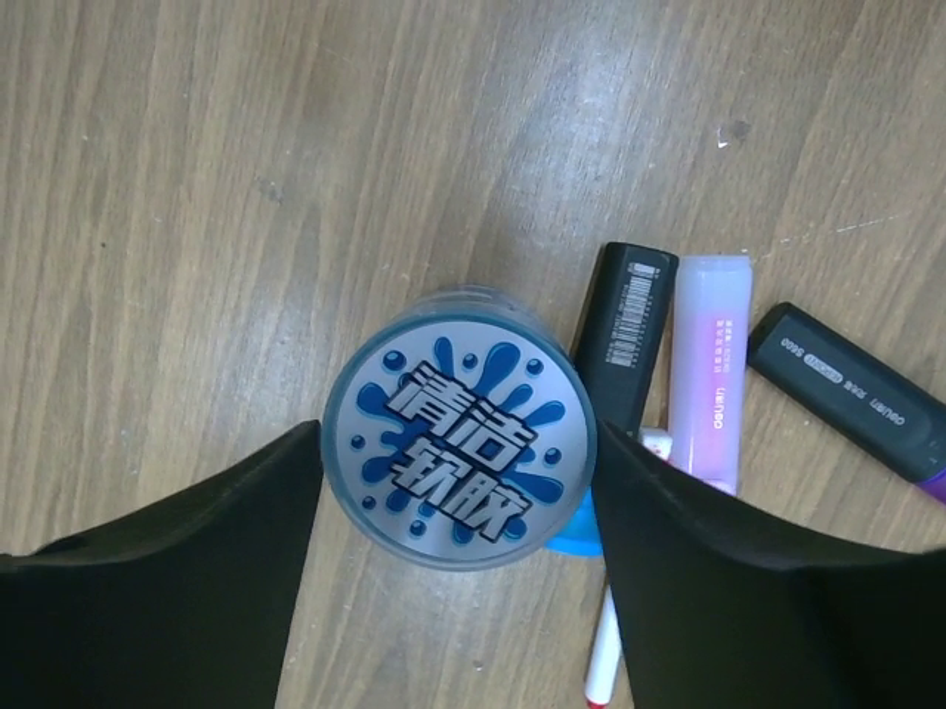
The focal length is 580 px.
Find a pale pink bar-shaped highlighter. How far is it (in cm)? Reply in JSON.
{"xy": [714, 284], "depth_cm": 18.2}
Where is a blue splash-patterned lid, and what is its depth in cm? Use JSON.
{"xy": [458, 435], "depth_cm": 13.2}
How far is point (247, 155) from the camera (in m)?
0.190
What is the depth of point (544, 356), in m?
0.130
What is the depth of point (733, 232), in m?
0.191
